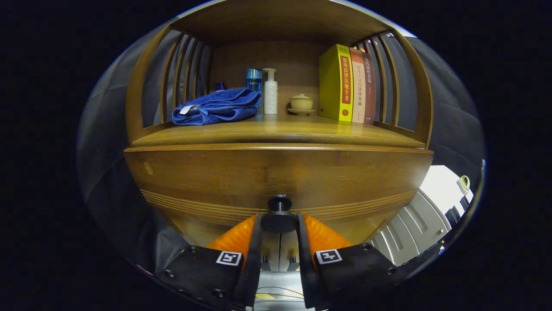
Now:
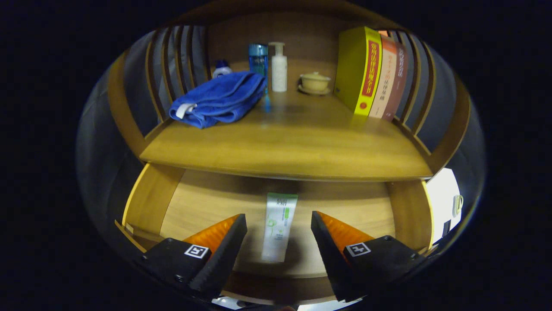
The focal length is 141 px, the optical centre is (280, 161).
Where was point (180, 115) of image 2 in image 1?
[184, 113]
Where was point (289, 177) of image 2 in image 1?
[292, 139]
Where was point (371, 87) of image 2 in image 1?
[348, 95]
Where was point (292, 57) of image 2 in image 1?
[282, 83]
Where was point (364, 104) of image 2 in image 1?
[345, 111]
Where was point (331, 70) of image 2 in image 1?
[315, 93]
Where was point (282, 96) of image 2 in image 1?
[273, 117]
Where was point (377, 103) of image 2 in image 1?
[356, 109]
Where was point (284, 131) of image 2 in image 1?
[281, 123]
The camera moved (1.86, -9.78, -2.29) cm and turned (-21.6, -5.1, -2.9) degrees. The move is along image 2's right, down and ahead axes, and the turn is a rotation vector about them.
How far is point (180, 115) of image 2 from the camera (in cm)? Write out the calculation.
In image 1: (184, 113)
Lens distortion: too large to triangulate
Estimated depth ≈ 19.5 cm
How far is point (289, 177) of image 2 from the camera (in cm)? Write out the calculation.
In image 1: (292, 139)
Lens distortion: small
Without the rotation = (292, 139) rotated by (21.6, 5.1, 2.9) degrees = (310, 78)
Shift in y = 78 - 177 = -99 px
Pixels from centre = 78 - 161 = -83 px
Depth = (focal length · move down - pixels from centre · move ahead) / shift = (141 · (-9.78) - (-83) · (-2.29)) / (-99) = (-1378.98 - 190.07) / (-99) = -1569.05 / (-99) = 15.8 cm
